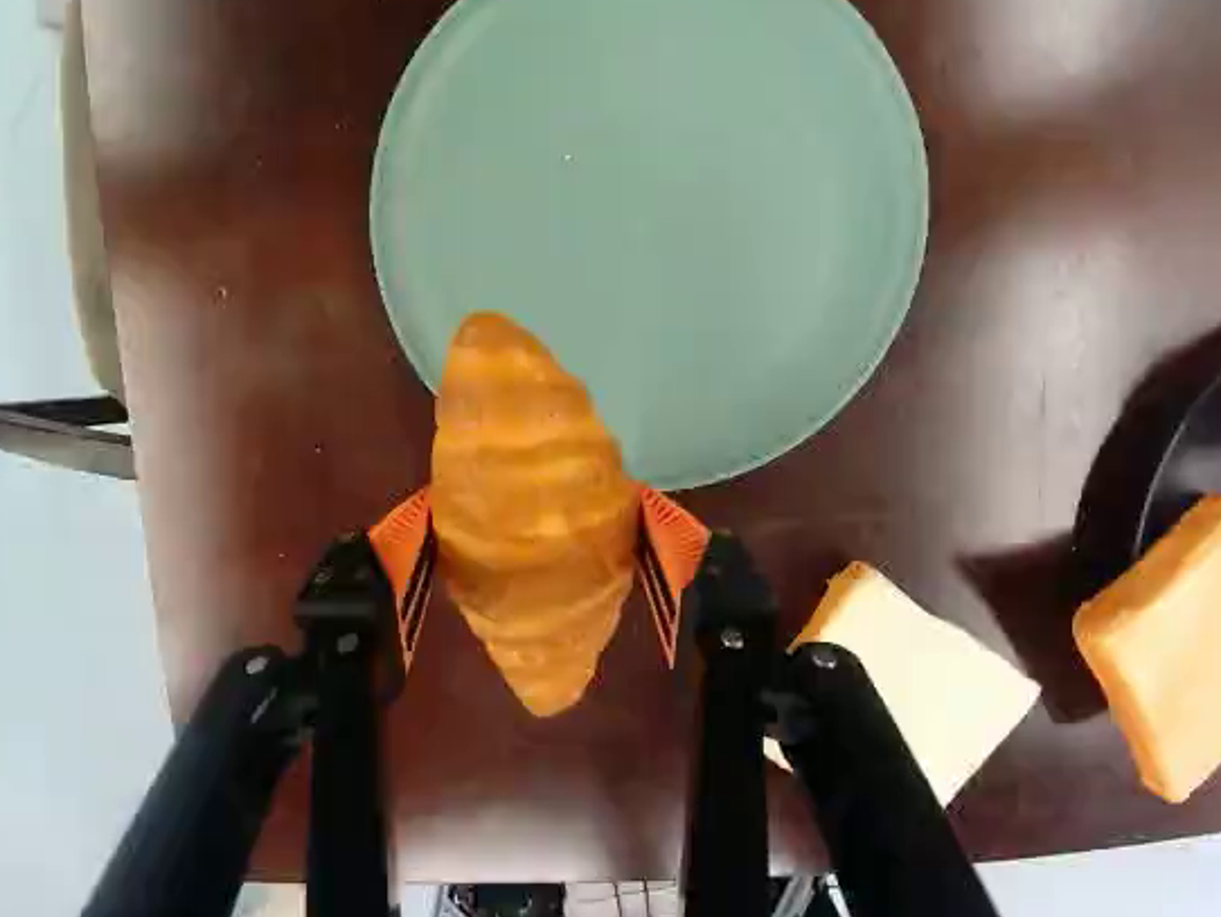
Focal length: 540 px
[request] gripper aperture needed for the croissant in cm? Answer in JSON.
[reply] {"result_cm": 6.0}
[request] Which is nearer in depth, the green plate or the croissant? Answer in JSON.
[reply] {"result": "croissant"}
[request] How far is it from the green plate near (652,149) over to the croissant near (530,490) in cm? Answer in JSON.
[reply] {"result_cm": 18.6}
